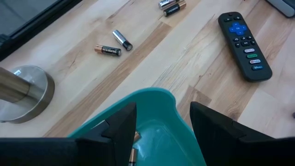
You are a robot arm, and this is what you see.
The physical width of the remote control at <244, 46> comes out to 4.2 cm.
